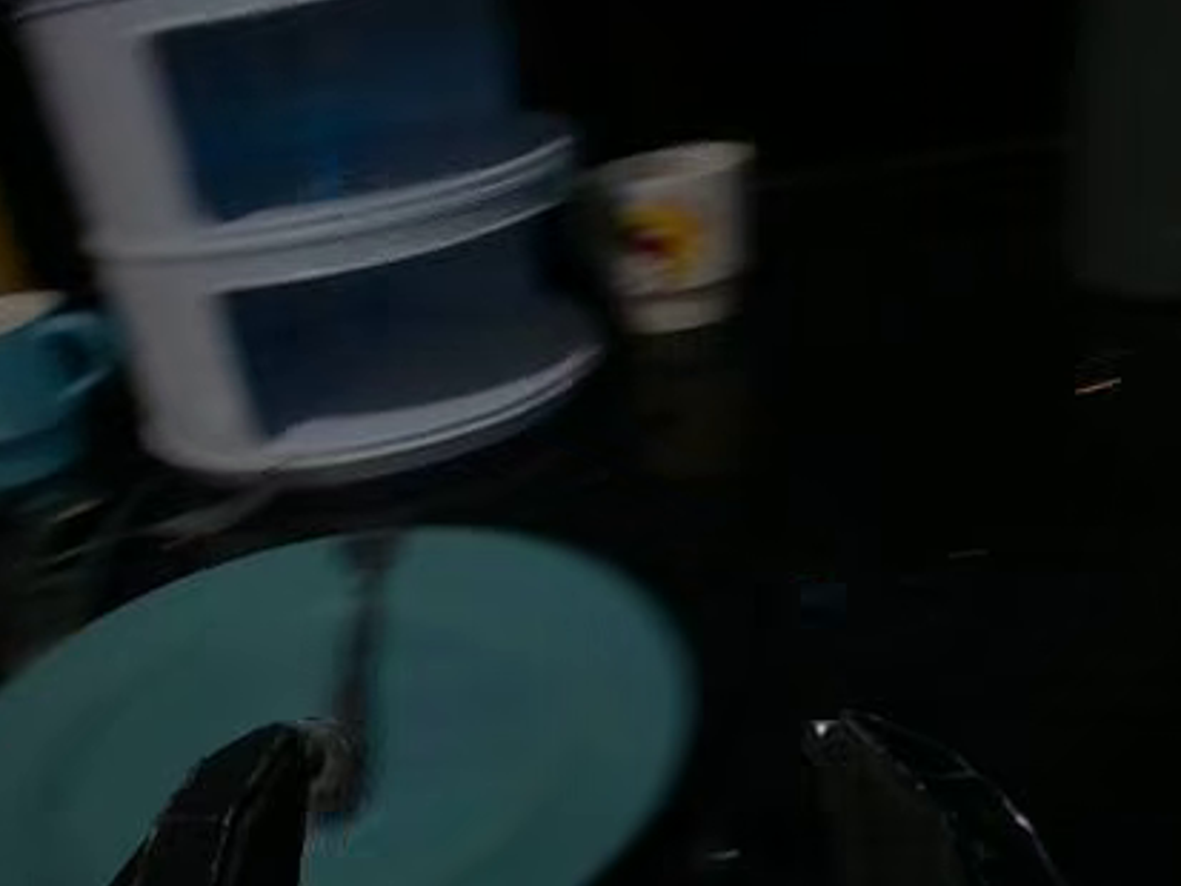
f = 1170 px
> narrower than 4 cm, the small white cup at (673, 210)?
No
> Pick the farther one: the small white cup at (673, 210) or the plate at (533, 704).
The small white cup
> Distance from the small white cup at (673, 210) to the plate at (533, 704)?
13.4 in
